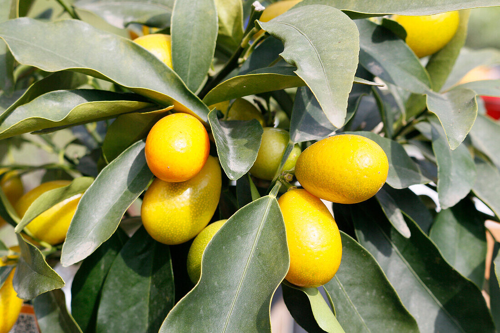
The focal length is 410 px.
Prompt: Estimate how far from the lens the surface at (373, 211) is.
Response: Approximately 208 millimetres

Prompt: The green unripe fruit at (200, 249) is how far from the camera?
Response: Approximately 166 millimetres

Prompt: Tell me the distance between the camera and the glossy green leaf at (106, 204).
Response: Approximately 168 millimetres

